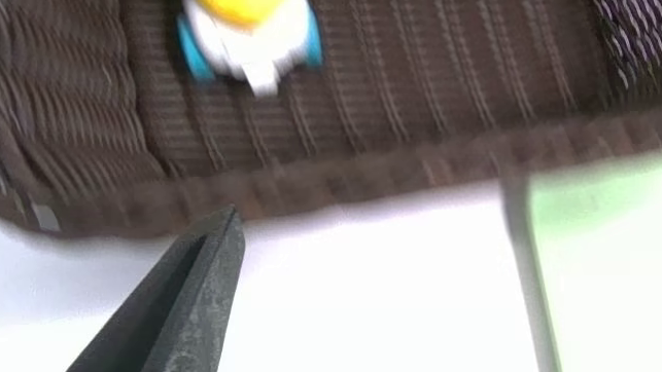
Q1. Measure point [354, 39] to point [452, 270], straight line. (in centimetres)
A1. 12.5 centimetres

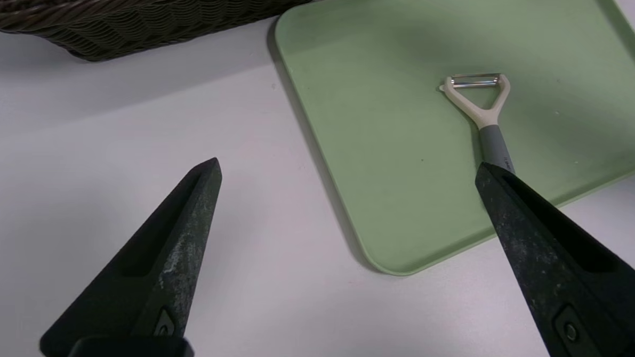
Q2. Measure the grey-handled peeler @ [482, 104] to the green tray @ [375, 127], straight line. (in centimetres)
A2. 11.4 centimetres

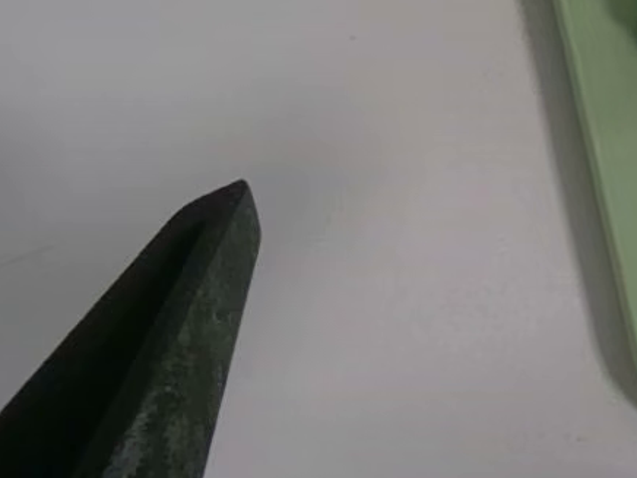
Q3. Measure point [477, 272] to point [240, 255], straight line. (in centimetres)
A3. 14.6 centimetres

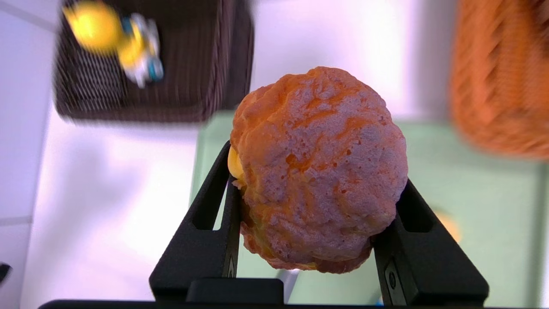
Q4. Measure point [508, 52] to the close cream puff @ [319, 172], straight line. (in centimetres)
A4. 28.2 centimetres

